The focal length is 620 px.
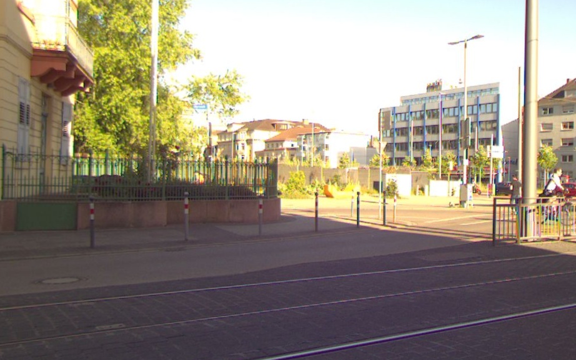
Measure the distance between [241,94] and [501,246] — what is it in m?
51.9

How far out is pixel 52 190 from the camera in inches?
725

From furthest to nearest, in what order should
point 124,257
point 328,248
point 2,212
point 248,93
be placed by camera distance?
point 248,93, point 2,212, point 328,248, point 124,257

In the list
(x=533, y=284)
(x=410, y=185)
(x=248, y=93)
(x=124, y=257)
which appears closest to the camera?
(x=533, y=284)

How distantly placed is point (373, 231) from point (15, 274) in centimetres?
852

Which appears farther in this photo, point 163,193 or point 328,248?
point 163,193

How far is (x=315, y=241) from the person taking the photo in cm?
1330

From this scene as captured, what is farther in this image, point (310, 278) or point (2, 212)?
point (2, 212)

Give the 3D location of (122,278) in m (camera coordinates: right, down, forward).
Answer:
(-2.08, 1.20, 8.06)

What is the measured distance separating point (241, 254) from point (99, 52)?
4466 cm

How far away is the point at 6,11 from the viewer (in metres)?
15.2

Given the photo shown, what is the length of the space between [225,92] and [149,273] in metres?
53.8

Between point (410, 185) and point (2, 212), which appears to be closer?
point (2, 212)

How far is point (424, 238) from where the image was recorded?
44.8 feet

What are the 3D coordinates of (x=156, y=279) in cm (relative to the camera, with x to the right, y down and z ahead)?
(-166, 122, 809)

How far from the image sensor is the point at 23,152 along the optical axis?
49.2 ft

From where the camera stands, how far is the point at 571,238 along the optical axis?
12921 millimetres

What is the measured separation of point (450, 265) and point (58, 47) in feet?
40.8

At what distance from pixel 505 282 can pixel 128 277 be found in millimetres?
5045

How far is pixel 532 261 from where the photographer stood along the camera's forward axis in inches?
377

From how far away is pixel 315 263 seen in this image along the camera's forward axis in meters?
9.25

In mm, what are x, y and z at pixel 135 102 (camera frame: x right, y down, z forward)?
(-13802, -6863, 58131)

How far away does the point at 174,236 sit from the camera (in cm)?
1371
